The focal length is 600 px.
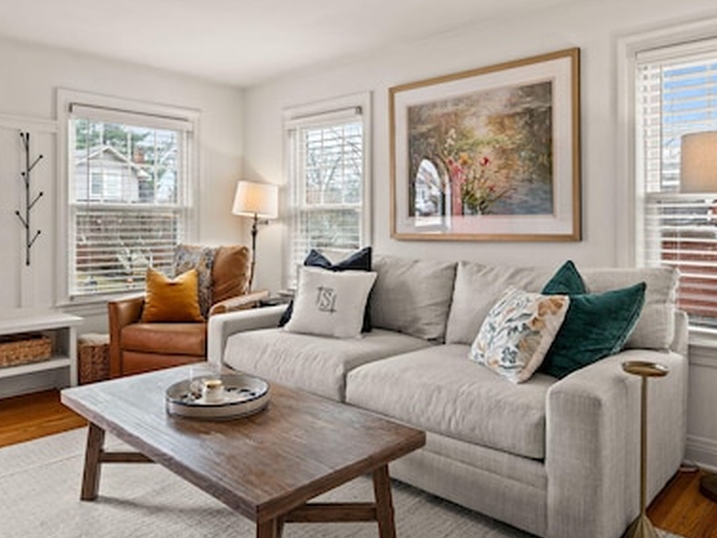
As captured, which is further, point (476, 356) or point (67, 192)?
point (67, 192)

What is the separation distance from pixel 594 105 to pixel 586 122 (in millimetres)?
95

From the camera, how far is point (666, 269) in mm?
2769

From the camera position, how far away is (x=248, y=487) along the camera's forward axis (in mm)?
1587

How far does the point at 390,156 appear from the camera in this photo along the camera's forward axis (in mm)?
4119

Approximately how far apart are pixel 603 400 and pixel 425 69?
261cm

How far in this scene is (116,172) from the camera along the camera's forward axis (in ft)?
14.8

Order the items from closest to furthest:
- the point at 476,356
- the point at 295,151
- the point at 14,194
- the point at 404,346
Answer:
the point at 476,356
the point at 404,346
the point at 14,194
the point at 295,151

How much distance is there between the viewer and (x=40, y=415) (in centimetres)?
362

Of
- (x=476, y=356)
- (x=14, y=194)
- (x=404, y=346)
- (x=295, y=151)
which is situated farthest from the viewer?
(x=295, y=151)

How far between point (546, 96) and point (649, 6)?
65 cm

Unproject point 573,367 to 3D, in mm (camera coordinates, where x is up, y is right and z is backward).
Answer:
(-392, 863, -2477)

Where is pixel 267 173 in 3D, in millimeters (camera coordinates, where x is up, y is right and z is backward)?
(828, -792, -5086)

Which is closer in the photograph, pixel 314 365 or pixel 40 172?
pixel 314 365

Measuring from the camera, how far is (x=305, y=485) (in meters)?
1.61

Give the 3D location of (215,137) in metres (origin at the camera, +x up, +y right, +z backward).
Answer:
(1.14, -1.24, -5.07)

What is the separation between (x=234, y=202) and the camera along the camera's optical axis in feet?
16.3

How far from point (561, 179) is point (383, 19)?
4.69ft

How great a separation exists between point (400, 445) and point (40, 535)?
1.40 metres

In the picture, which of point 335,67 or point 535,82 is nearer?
point 535,82

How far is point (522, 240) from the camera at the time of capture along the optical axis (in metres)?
3.50

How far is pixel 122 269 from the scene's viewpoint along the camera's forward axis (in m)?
4.58

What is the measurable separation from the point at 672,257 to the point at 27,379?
4068 millimetres
